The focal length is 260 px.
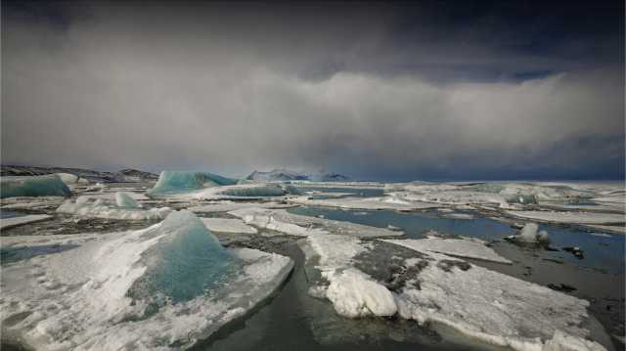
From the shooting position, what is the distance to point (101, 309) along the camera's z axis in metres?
4.50

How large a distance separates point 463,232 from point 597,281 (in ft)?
19.5

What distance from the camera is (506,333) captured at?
13.9 feet

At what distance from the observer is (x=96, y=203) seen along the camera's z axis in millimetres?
15992

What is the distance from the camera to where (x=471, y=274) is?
673 centimetres

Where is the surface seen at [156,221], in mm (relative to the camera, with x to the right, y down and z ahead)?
(-8437, 2471, 13742)

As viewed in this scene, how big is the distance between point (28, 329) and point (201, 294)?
2.52 m

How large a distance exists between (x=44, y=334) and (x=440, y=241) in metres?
11.0

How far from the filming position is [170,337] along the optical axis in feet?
12.9

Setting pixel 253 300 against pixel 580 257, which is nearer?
pixel 253 300

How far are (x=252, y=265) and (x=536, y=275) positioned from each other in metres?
7.84

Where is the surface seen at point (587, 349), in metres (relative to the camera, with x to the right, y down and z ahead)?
(3.97, 2.52, 3.70)

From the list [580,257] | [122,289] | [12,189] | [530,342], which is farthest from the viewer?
[12,189]

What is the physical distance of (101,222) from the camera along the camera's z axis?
13000 millimetres

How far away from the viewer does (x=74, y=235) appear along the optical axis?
385 inches

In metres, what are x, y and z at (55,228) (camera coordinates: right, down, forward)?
(-11.25, 2.31, 11.16)

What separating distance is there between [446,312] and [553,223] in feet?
52.7

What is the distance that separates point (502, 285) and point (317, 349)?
492cm

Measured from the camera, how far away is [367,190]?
64.3 m

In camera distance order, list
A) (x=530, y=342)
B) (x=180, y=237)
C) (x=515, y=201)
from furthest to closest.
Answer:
(x=515, y=201) → (x=180, y=237) → (x=530, y=342)

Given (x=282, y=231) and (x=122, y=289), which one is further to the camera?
(x=282, y=231)

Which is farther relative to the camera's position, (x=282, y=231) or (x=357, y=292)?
(x=282, y=231)

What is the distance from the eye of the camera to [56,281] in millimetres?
5695
